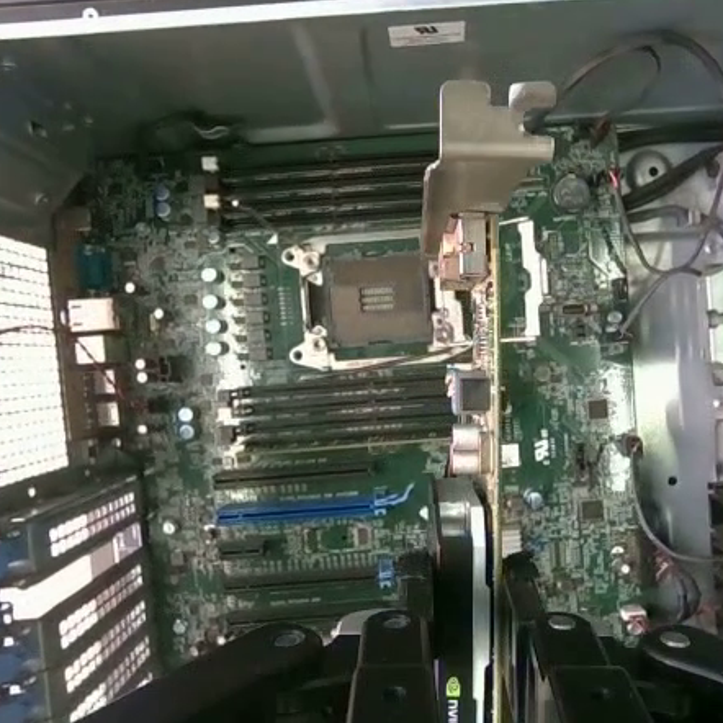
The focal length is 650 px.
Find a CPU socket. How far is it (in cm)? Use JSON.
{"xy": [352, 298], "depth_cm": 36.5}
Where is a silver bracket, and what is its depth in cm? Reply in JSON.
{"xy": [483, 143], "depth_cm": 12.5}
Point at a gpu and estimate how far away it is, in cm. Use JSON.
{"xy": [460, 555], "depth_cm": 14.0}
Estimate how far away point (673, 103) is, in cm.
35.1
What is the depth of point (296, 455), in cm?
37.0
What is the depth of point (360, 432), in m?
0.37
